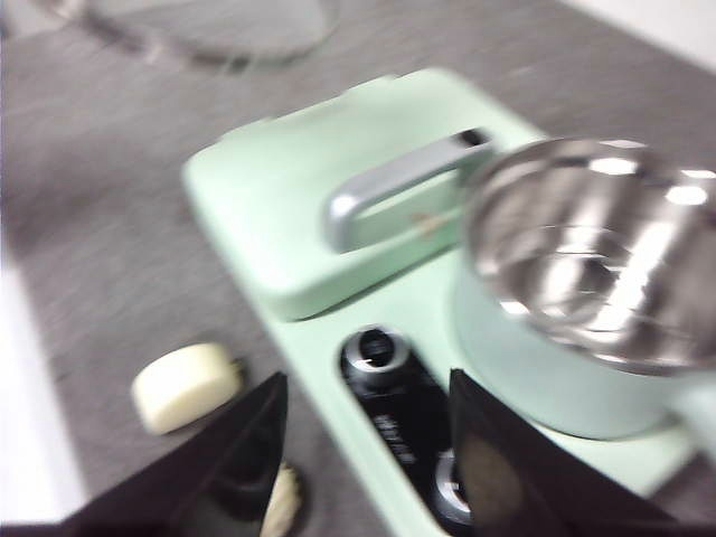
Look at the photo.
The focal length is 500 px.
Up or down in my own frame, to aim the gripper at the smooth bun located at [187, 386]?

Down.

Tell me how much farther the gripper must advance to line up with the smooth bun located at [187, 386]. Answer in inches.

Roughly 6.6 inches.

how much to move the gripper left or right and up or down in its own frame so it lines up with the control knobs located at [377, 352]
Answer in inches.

Right: 0.2 inches; down: 3.2 inches.

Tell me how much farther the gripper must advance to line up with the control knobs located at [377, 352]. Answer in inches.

Roughly 5.9 inches.

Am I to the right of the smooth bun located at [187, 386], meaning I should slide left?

yep

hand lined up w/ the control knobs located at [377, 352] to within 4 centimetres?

nope

